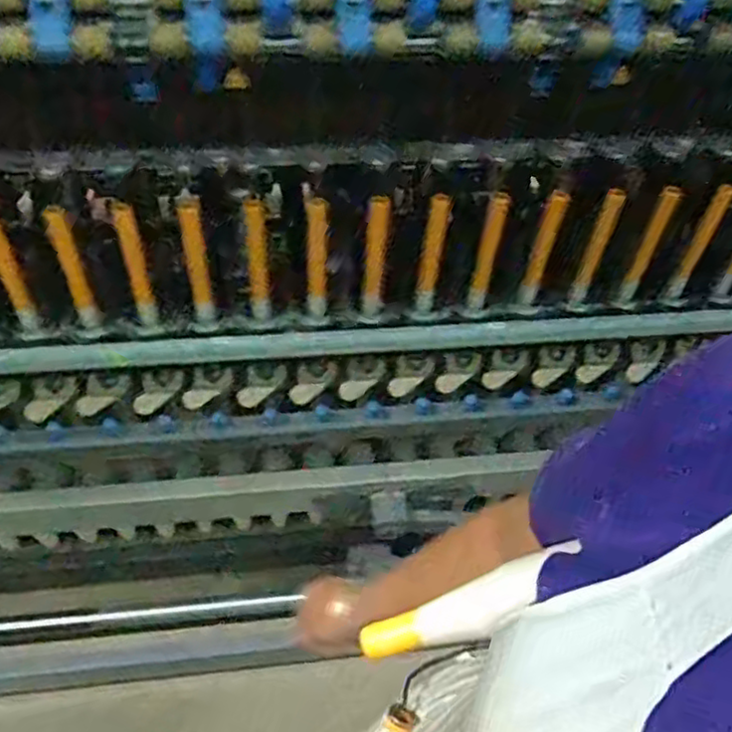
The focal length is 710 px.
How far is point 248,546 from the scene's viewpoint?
1335mm

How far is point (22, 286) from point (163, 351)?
0.568 feet

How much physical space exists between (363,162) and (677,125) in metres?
0.369

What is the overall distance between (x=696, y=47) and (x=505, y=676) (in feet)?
2.299

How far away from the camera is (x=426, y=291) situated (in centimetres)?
87.8

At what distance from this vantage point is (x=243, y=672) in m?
1.306

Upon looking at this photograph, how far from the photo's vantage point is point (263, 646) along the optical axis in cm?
132.9

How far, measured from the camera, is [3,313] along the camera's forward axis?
2.711 ft

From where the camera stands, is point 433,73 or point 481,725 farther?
point 433,73

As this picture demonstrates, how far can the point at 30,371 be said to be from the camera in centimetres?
86.6

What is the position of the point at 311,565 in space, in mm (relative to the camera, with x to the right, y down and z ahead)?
(-105, 388, 1371)

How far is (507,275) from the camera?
0.914 meters

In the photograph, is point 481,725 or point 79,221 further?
point 79,221

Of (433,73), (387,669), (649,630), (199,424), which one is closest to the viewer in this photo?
(649,630)

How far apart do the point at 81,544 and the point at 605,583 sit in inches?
45.66

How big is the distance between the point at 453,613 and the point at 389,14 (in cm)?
56.7

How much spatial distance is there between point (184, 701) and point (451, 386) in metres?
0.778

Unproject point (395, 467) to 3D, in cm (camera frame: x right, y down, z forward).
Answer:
(4.6, 16.1, 111.1)

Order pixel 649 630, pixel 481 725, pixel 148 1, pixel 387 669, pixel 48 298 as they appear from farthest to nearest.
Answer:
pixel 387 669 > pixel 48 298 > pixel 148 1 > pixel 481 725 > pixel 649 630

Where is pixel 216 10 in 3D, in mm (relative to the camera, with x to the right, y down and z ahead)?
(-141, -334, 662)

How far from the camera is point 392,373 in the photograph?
973mm

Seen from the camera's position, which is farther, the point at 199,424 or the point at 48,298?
the point at 199,424

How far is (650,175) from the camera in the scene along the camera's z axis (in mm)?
853
